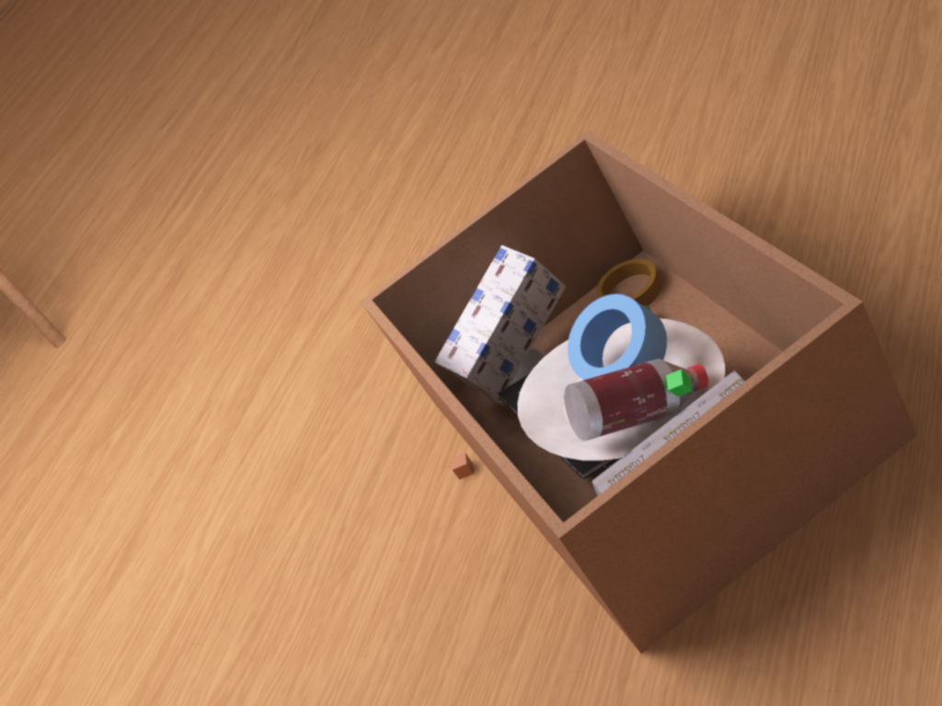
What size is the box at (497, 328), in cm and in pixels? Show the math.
Actual span ≈ 19.0 cm
Opposite edges: (466, 383), (537, 260)
Span in pixels = √((537 - 466)² + (383 - 260)²) = 142 px
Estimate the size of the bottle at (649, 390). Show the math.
Actual span ≈ 17.2 cm
Opposite edges: (568, 415), (706, 374)
Span in pixels = √((706 - 568)² + (415 - 374)²) = 144 px
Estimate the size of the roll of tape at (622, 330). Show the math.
Actual span ≈ 12.0 cm
Opposite edges: (567, 344), (660, 321)
Span in pixels = √((660 - 567)² + (344 - 321)²) = 96 px
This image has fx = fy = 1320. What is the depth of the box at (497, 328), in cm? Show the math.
Depth = focal length × actual span / span in pixels = 1320 × 19.0 / 142 = 176.6 cm
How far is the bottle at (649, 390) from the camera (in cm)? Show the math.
Depth = focal length × actual span / span in pixels = 1320 × 17.2 / 144 = 157.7 cm
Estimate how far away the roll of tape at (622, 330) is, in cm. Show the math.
Depth = focal length × actual span / span in pixels = 1320 × 12.0 / 96 = 165.0 cm
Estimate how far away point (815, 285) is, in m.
1.419
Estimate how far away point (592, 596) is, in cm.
155.9
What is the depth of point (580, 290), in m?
1.953
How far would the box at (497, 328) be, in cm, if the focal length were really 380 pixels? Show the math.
Depth = focal length × actual span / span in pixels = 380 × 19.0 / 142 = 50.8 cm
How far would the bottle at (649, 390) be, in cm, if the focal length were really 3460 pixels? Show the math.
Depth = focal length × actual span / span in pixels = 3460 × 17.2 / 144 = 413.3 cm
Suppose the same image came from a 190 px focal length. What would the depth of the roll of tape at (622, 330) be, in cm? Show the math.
Depth = focal length × actual span / span in pixels = 190 × 12.0 / 96 = 23.8 cm
